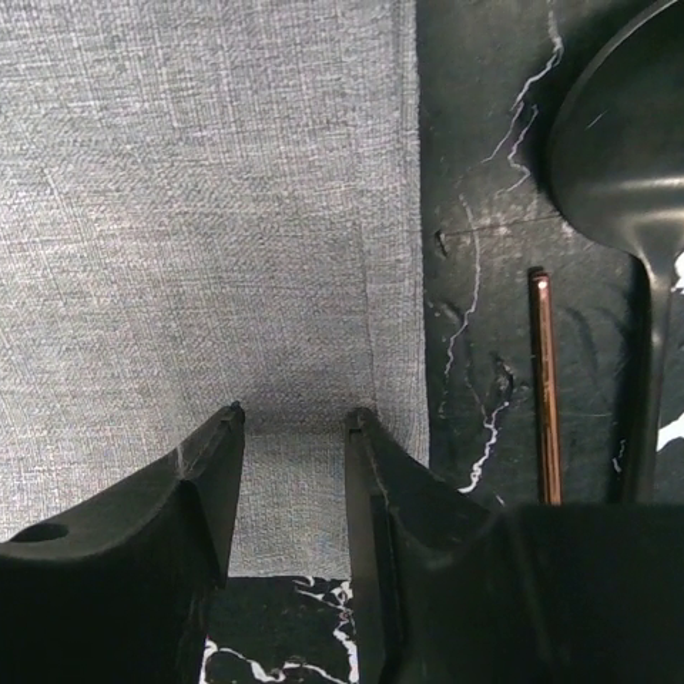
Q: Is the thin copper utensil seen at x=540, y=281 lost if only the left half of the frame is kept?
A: Yes.
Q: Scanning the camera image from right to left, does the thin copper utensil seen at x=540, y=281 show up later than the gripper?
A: No.
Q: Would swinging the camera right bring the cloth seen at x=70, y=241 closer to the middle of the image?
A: No.
